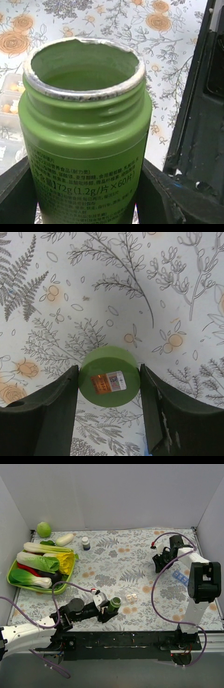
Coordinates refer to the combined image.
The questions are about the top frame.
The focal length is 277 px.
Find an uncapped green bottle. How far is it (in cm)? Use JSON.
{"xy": [85, 133], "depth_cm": 8.5}
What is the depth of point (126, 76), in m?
0.10
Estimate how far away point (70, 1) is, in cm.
42.2
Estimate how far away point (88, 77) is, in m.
0.11
